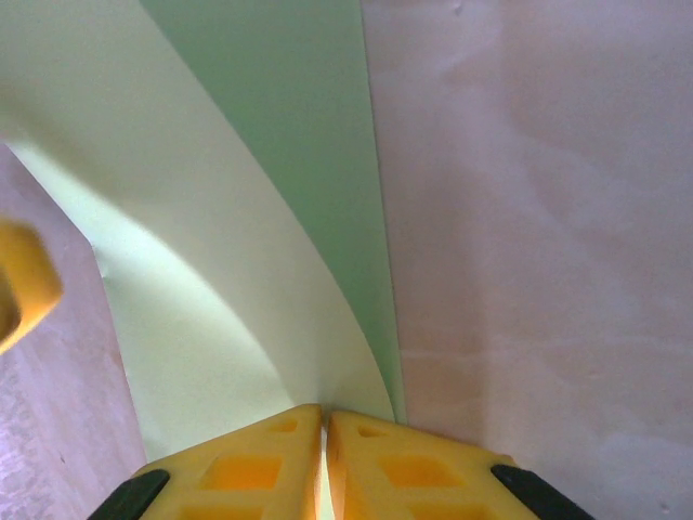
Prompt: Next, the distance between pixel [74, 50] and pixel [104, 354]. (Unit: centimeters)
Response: 9.6

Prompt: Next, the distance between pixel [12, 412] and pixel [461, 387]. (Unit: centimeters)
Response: 28.0

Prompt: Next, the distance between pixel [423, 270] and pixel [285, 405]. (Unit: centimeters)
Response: 5.0

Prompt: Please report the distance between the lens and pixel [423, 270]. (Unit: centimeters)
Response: 6.8

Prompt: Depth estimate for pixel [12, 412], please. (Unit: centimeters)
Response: 24.2

